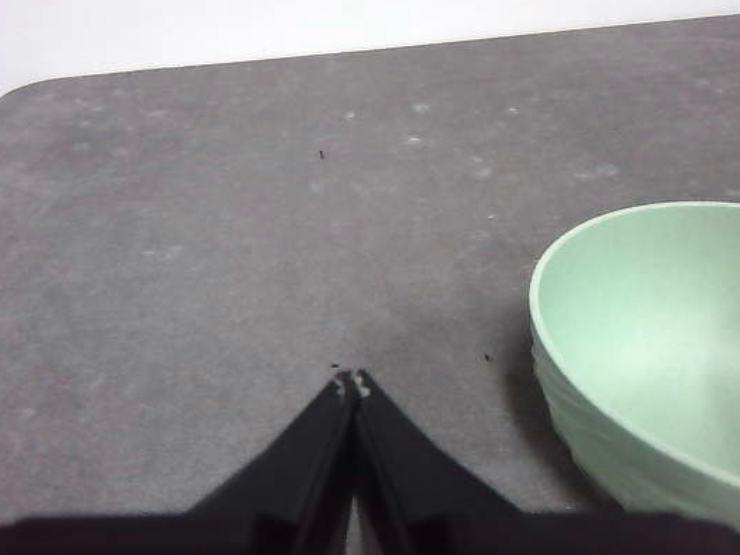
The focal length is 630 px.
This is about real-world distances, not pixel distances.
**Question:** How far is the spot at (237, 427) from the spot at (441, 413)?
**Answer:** 9.1 centimetres

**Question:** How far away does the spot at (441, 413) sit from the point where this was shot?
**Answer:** 28.3 centimetres

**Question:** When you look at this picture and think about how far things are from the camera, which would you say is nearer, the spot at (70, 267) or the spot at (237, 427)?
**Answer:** the spot at (237, 427)

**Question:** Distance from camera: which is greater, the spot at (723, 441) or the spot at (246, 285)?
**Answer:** the spot at (246, 285)

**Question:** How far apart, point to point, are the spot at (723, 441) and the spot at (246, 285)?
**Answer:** 24.7 centimetres

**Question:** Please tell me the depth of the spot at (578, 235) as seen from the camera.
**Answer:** 25.5 centimetres

